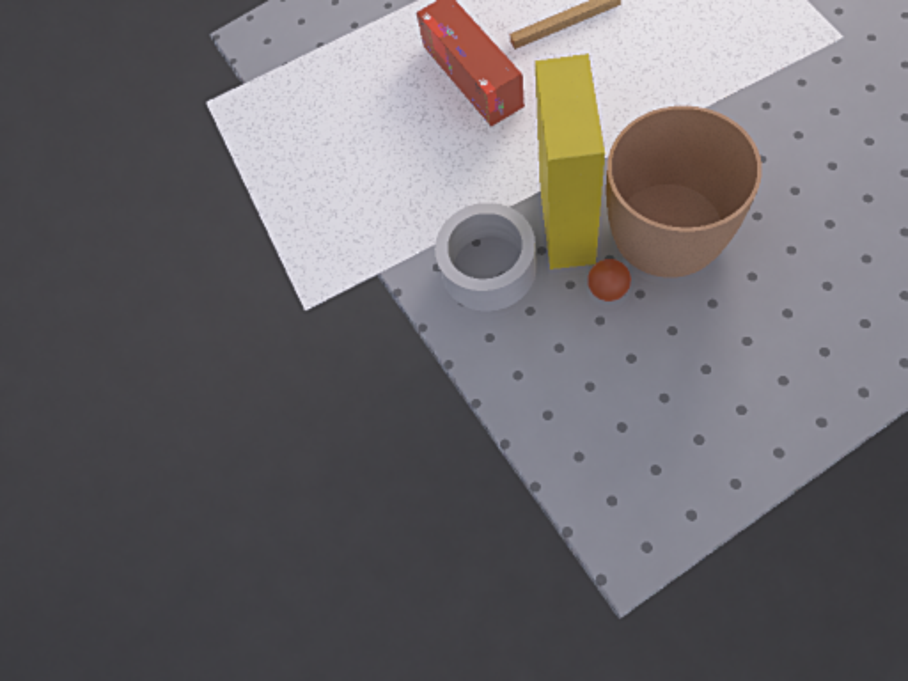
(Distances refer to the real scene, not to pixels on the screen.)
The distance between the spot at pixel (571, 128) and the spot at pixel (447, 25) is 0.321 meters.
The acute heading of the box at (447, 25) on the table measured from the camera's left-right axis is 58 degrees.
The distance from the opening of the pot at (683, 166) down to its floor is 0.111 meters.
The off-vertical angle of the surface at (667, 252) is 4 degrees.
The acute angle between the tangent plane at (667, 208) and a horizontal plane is 0 degrees.
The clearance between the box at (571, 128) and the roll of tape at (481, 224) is 0.014 meters.
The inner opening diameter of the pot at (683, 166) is 0.131 meters.
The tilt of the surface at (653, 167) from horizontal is 80 degrees.
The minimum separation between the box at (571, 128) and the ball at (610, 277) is 0.010 meters.
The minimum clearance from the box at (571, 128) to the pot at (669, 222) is 0.011 meters.
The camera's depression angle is 66 degrees.
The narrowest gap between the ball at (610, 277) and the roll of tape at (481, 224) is 0.055 meters.
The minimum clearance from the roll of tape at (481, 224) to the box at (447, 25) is 0.131 meters.
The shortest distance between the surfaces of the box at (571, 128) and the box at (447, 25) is 0.098 meters.
